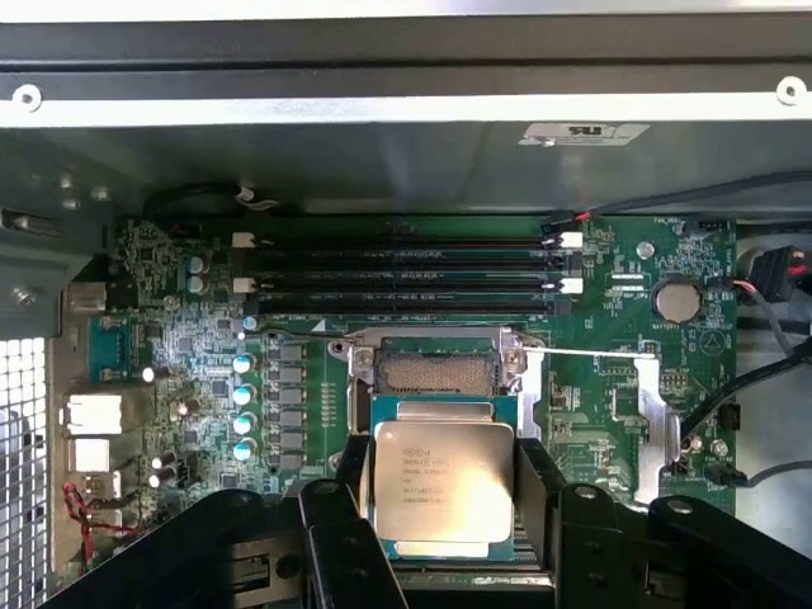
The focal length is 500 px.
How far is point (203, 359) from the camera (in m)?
0.248
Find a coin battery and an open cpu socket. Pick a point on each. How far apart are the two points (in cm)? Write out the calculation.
Coin battery: pixel (676, 301), depth ~ 23.6 cm
Open cpu socket: pixel (438, 371), depth ~ 23.8 cm
Gap in the image plane ~ 11.8 cm
Depth gap = 23.8 - 23.6 = 0.2 cm
Distance = sqrt(gap in the image plane**2 + depth gap**2) = sqrt(11.8**2 + 0.2**2) = 11.8 cm
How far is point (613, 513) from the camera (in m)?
0.095
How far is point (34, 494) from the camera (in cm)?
20.3
